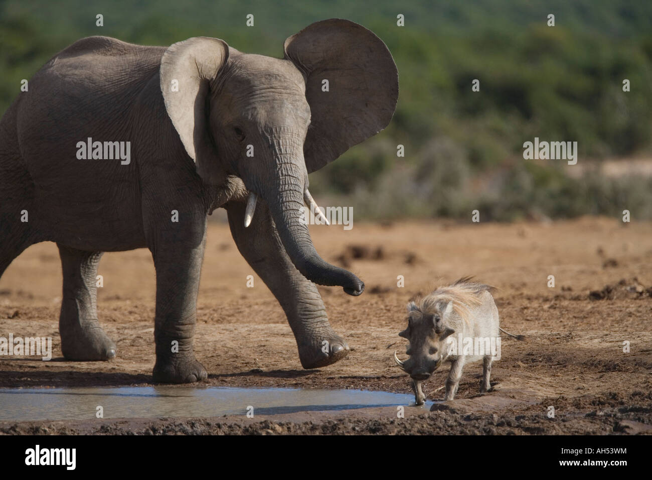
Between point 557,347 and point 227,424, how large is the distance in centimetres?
342

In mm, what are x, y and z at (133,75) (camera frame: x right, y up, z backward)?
(-1521, 1299, -7645)

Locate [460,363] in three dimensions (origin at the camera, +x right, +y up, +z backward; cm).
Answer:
(86, -79, -620)

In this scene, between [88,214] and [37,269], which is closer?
[88,214]

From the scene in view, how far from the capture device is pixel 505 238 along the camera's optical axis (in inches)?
661

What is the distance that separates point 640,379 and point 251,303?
542 cm

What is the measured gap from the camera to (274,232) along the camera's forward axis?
25.7ft

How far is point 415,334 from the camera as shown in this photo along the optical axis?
5934 mm

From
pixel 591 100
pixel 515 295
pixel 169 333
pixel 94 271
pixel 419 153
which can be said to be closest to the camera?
pixel 169 333

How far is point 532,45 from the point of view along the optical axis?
43781 millimetres

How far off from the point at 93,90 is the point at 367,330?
341cm

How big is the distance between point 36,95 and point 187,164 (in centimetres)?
165

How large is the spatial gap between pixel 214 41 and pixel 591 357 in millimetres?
3806

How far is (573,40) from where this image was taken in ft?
148

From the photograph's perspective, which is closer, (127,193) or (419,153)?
(127,193)

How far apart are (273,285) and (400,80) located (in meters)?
27.0

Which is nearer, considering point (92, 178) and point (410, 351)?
point (410, 351)

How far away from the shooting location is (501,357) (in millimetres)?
7863

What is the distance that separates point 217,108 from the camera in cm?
719

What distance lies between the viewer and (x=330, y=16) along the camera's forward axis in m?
51.5

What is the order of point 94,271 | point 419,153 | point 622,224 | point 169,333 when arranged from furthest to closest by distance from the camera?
point 419,153, point 622,224, point 94,271, point 169,333

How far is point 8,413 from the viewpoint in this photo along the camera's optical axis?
664 centimetres

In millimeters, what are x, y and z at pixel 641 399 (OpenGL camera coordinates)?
(1973, -1000, -6051)
